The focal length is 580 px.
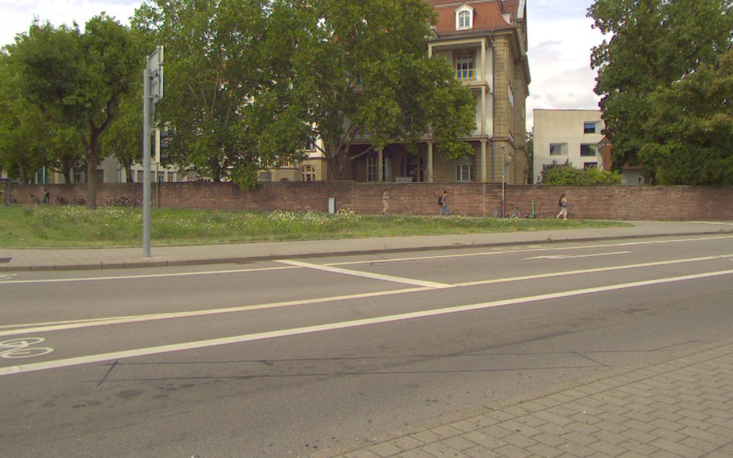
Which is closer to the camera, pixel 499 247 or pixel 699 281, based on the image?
pixel 699 281

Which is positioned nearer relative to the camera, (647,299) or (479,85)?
(647,299)

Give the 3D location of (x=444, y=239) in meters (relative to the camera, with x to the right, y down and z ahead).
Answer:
(2.54, 0.29, 20.04)

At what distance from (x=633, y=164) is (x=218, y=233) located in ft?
226

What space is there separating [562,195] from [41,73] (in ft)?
107

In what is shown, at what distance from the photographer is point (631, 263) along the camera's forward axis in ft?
46.3

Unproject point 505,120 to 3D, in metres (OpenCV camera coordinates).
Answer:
(12.85, -9.86, 56.17)

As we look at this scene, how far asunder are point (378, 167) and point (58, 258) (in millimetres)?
41106

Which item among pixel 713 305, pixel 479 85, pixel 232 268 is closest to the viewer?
pixel 713 305

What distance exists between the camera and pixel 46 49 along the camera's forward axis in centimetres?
2577

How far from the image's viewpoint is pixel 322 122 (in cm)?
4123

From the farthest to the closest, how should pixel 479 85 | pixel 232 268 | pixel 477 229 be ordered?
pixel 479 85
pixel 477 229
pixel 232 268

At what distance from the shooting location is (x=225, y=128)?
44.5 m

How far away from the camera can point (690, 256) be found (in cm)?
1578

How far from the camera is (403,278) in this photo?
1103 cm

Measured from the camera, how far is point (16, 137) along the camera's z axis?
5476 cm

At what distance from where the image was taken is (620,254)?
1604 cm

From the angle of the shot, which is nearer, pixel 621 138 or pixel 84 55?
pixel 84 55

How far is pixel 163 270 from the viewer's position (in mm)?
11728

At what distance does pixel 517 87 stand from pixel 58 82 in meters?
51.3

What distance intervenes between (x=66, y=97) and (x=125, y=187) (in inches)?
1044

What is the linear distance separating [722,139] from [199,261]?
4468 centimetres

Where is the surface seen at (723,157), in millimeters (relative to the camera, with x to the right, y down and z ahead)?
(23376, -4686, 41549)
